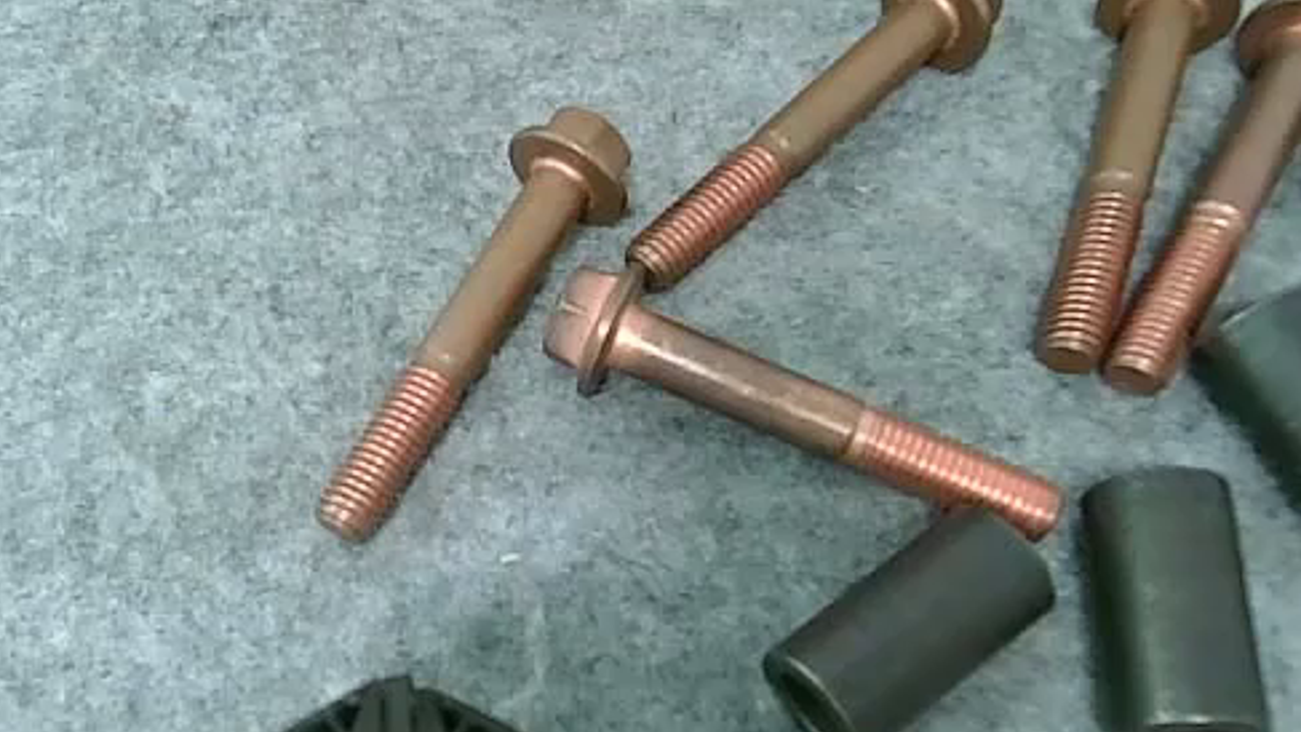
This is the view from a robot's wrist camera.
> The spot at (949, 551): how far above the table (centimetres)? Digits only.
1.5
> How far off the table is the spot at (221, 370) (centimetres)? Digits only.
0.0
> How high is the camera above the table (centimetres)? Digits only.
16.3
